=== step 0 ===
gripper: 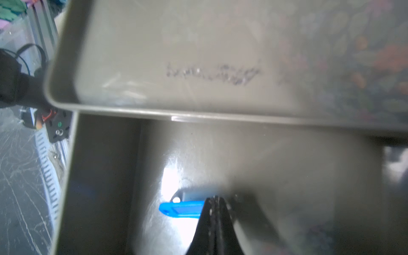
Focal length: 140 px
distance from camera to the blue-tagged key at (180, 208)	114 mm
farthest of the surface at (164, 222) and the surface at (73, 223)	the surface at (164, 222)
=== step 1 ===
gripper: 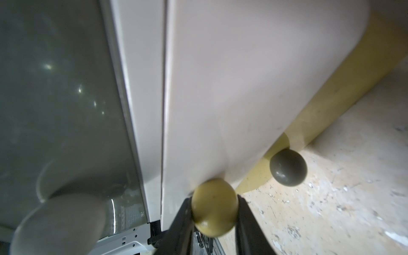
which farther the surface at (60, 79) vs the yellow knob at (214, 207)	the yellow knob at (214, 207)
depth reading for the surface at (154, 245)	373 mm
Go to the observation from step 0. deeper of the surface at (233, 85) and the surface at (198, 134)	the surface at (198, 134)
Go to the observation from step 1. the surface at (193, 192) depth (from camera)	89 mm
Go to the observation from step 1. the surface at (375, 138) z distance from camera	99 mm
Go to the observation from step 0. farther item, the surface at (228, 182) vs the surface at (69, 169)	the surface at (228, 182)
